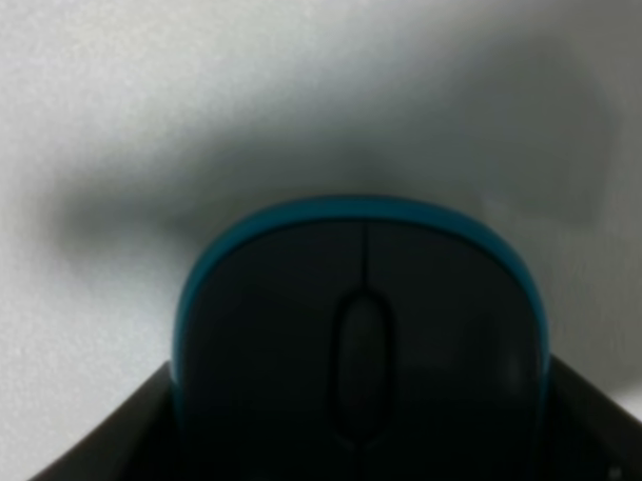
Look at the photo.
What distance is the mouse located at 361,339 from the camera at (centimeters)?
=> Somewhere near 9.4cm.
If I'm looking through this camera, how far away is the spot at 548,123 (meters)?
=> The depth is 0.106m.
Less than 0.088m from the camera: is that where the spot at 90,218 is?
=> no
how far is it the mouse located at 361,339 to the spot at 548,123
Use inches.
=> Roughly 1.9in in a straight line.
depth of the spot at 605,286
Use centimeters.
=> I'd estimate 11.9cm.
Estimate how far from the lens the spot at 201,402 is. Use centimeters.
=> 9.6cm from the camera.
